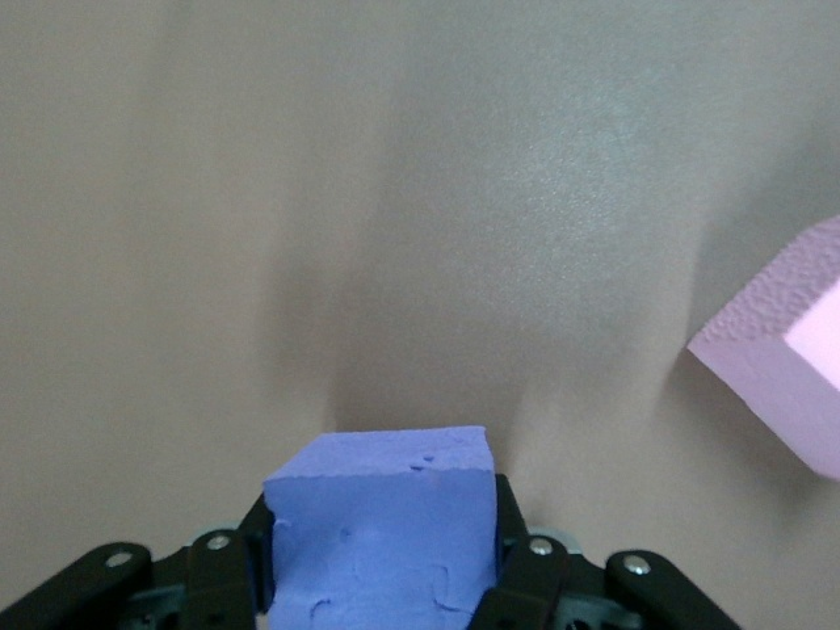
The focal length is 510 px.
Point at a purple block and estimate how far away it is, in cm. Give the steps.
Position in the image: (386, 512)
Endpoints: (275, 535), (495, 526)
Apparent size = sqrt((495 - 275)^2 + (535 - 526)^2) = 220 px
True size ≈ 5.4 cm
Distance = focal length * true size / apparent size = 510 * 5.4 / 220 = 12.5 cm
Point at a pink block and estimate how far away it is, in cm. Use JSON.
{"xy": [771, 341], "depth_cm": 13.4}
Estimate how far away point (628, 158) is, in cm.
19.3
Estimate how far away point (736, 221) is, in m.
0.188
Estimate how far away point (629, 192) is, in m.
0.192
